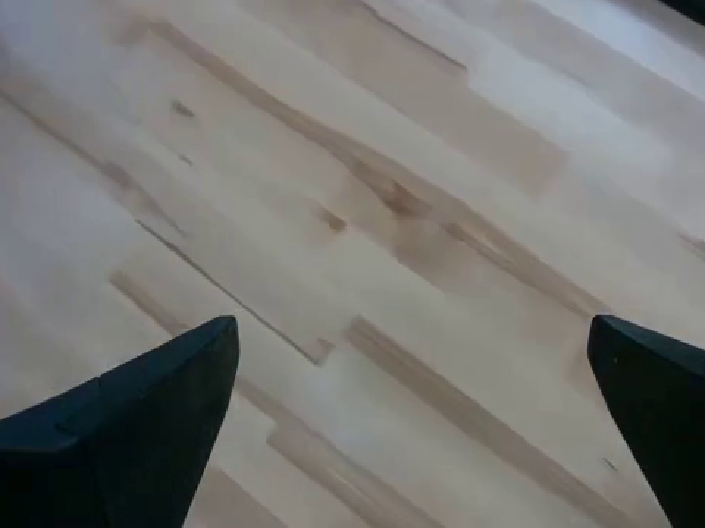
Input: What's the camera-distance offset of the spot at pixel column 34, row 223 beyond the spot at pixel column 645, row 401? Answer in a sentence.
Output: The distance from the camera to the spot at pixel column 34, row 223 exceeds that to the spot at pixel column 645, row 401 by 10.8 inches.
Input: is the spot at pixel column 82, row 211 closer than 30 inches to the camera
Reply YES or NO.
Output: YES
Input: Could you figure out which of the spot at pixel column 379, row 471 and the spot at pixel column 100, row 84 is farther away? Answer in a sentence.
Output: Between the spot at pixel column 379, row 471 and the spot at pixel column 100, row 84, the one lying at greater depth is the spot at pixel column 100, row 84.
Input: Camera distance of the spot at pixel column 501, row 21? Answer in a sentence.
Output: The camera sees the spot at pixel column 501, row 21 at a depth of 13.7 inches.
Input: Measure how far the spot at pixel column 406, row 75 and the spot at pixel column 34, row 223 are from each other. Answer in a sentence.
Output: The segment joining the spot at pixel column 406, row 75 and the spot at pixel column 34, row 223 has a length of 11.4 inches.
